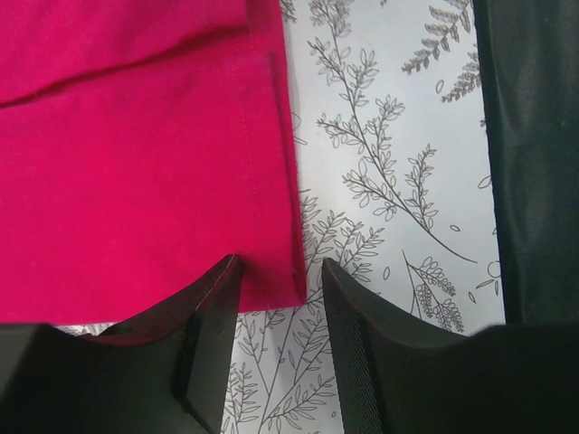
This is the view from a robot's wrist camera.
between pixel (x=430, y=175) and pixel (x=216, y=396) which is further from camera
1: pixel (x=216, y=396) 2: pixel (x=430, y=175)
2: pixel (x=430, y=175)
Kindly provide the distance between pixel (x=497, y=25) and pixel (x=216, y=396).
1: 0.166 metres 2: 0.084 metres 3: 0.329 metres
1: 0.166 metres
i need the depth for pixel (x=529, y=35)
1: 0.034 metres 2: 0.068 metres 3: 0.270 metres 4: 0.135 metres
4: 0.135 metres
I'd like the distance from the camera to pixel (x=168, y=183).
1: 0.158 metres 2: 0.107 metres
1: 0.158 metres
i need the depth for pixel (x=497, y=25)
1: 0.042 metres 2: 0.092 metres 3: 0.137 metres 4: 0.062 metres
3: 0.137 metres
Compute the depth of pixel (x=476, y=251) in camera coordinates.
1: 0.248 metres 2: 0.145 metres 3: 0.422 metres
2: 0.145 metres
